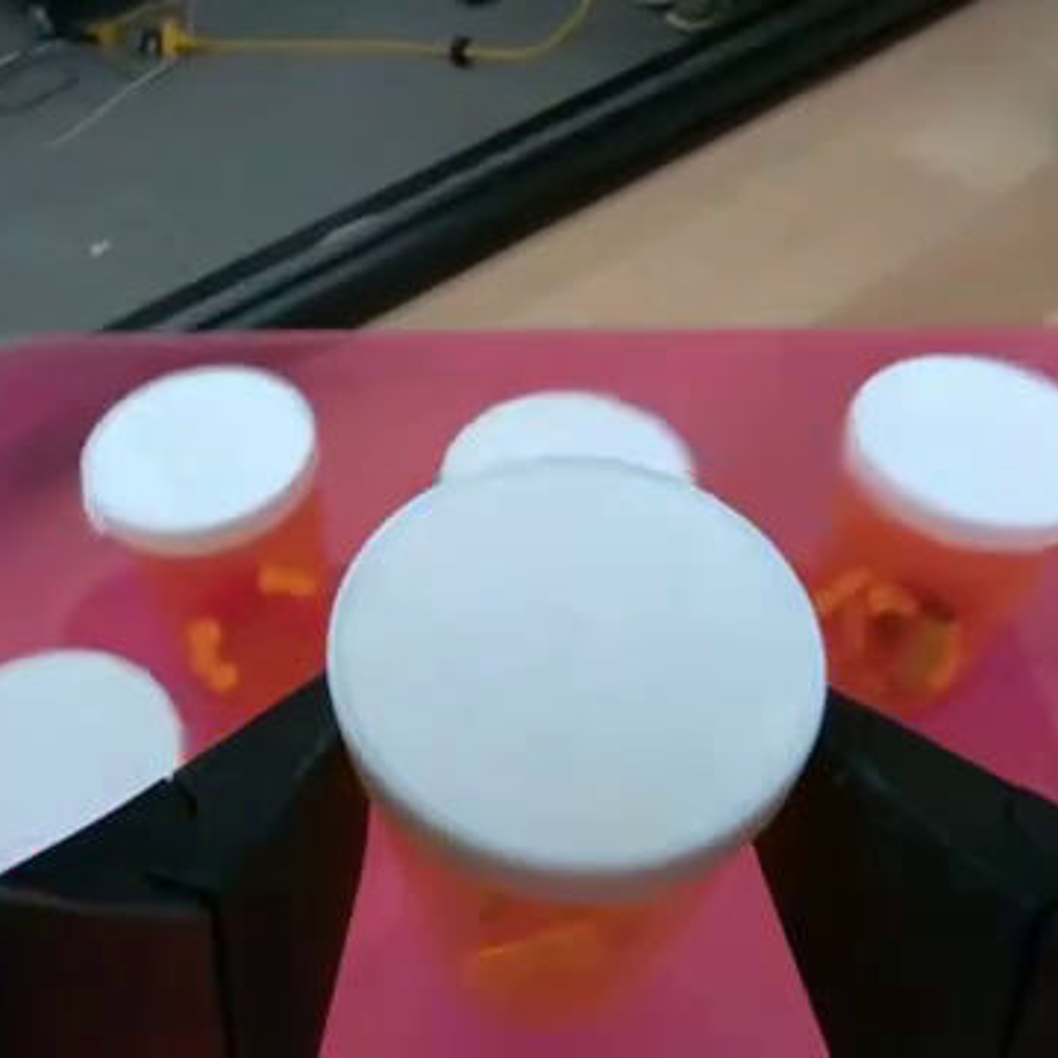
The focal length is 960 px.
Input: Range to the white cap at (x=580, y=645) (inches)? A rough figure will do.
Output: 3 inches
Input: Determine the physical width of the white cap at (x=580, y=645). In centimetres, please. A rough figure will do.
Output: 4 centimetres
